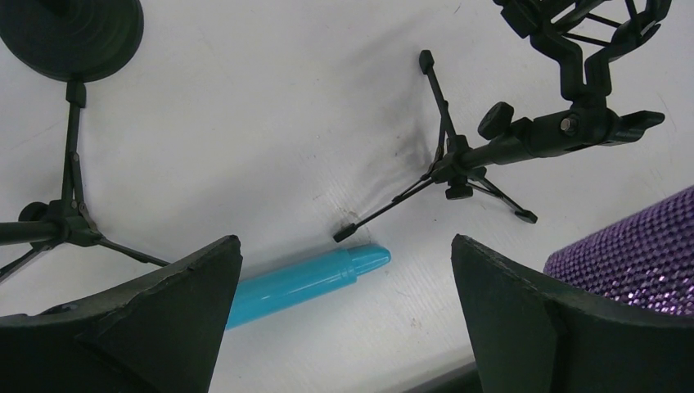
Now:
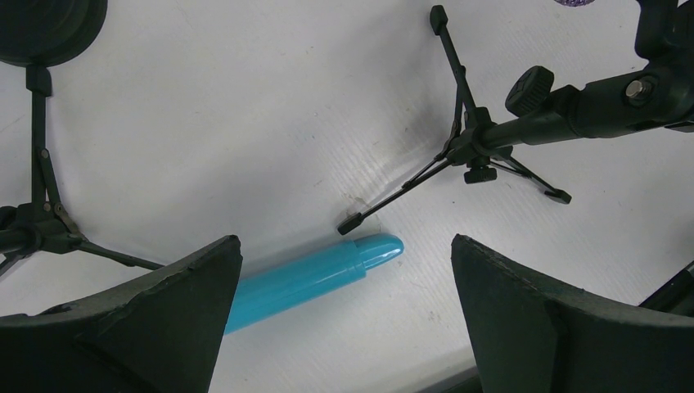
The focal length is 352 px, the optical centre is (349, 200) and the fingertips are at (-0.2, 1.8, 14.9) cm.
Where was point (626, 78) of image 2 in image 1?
[560, 115]
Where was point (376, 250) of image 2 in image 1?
[367, 258]
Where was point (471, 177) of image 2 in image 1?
[451, 194]
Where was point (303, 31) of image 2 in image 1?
[311, 65]
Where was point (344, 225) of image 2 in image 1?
[339, 234]
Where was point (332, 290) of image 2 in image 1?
[325, 293]
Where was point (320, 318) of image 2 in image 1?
[312, 320]
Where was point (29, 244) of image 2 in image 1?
[58, 235]
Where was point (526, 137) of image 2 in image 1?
[495, 158]
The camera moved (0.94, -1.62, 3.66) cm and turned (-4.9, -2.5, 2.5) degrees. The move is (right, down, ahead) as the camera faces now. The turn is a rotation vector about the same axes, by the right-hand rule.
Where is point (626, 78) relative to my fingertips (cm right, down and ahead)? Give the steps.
Same point in image 1: (560, 115)
Lens distortion: small
With the camera's turn undone = (560, 115) rotated by (4.9, 2.5, -2.5) degrees = (583, 69)
Disparity in x = 583 - 626 = -43 px
Pixels from centre = 583 - 349 = 234 px
Depth = (focal length * move right - pixels from centre * move ahead) / disparity = (352 * 0.94 - 234 * 3.66) / (-43) = (330.88 - 856.44) / (-43) = -525.56 / (-43) = 12.2 cm
Right of the camera ~ 9.9 cm
Down from the camera ~ -4.4 cm
From the fingertips = (right, down, depth) - fingertips = (9.9, -4.4, 12.2) - (-0.2, 1.8, 14.9) = (10.1, -6.2, -2.7) cm
If I closed now, would that point be between the fingertips? no
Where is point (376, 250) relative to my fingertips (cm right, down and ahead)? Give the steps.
Same point in image 1: (367, 258)
Lens distortion: small
With the camera's turn undone = (367, 258) rotated by (4.9, 2.5, -2.5) degrees = (384, 226)
Disparity in y = 226 - 250 = -24 px
Pixels from centre = 226 - 200 = 26 px
Depth = (focal length * move down - pixels from centre * move ahead) / disparity = (352 * (-1.62) - 26 * 3.66) / (-24) = (-570.24 - 95.16) / (-24) = -665.4 / (-24) = 27.7 cm
Right of the camera = (x - centre x) * depth / focal length = (376 - 349) * 27.7 / 352 = 2.1 cm
Down from the camera = (y - centre y) * depth / focal length = (250 - 200) * 27.7 / 352 = 3.9 cm
From the fingertips = (right, down, depth) - fingertips = (2.1, 3.9, 27.7) - (-0.2, 1.8, 14.9) = (2.3, 2.1, 12.8) cm
If I closed now, would that point be between the fingertips? no
